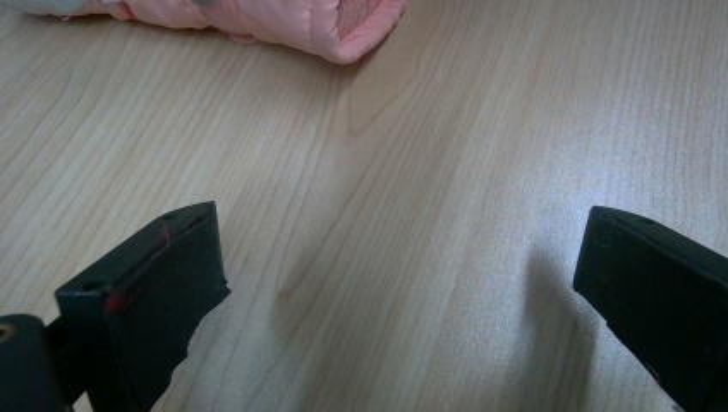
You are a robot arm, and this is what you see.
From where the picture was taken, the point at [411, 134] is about 12.7 centimeters away.
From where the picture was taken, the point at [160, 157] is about 13.8 centimeters away.
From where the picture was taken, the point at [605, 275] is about 7.9 centimeters away.
